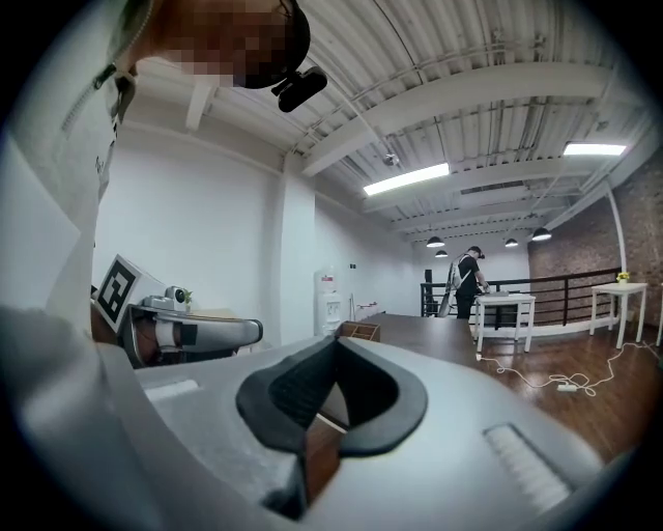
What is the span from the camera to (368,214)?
96.11 inches

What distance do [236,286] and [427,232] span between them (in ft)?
11.996

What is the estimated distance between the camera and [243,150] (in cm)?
102.7

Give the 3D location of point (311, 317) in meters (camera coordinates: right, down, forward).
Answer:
(-0.212, 0.530, 1.419)

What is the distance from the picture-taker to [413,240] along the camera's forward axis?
3.408m

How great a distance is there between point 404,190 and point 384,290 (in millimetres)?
1724

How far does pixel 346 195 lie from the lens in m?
2.009

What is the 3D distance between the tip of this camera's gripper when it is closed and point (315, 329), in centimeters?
162.8

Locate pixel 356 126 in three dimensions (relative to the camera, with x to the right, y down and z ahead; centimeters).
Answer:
(16.8, -98.6, 92.1)

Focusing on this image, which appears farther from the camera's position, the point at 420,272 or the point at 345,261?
the point at 420,272

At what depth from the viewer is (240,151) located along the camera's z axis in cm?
100.9

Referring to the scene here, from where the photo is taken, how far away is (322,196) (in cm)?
170.5

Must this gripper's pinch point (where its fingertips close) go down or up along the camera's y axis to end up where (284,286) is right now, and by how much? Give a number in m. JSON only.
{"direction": "down", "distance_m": 0.150}

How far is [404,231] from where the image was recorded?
353.7cm

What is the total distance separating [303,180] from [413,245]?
3.138 metres

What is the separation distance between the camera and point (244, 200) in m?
1.118

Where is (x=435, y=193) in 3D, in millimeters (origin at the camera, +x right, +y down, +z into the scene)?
(1236, -830, 1618)

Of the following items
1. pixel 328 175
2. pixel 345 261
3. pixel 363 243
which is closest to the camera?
pixel 328 175

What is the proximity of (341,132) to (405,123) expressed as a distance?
49.8 cm

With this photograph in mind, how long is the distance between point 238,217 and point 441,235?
143.81 inches

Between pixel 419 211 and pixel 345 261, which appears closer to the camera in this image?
pixel 345 261

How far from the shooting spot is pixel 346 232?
2041mm

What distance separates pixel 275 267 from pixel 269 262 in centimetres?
7.1

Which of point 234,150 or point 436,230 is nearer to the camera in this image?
point 234,150

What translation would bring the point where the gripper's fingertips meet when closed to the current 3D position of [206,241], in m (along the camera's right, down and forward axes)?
(-0.885, -0.197, 0.811)

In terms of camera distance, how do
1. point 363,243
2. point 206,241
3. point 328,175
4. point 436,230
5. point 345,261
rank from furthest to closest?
1. point 436,230
2. point 363,243
3. point 345,261
4. point 328,175
5. point 206,241

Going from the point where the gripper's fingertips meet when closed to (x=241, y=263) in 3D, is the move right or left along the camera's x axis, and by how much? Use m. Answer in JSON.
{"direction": "left", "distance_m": 0.702}
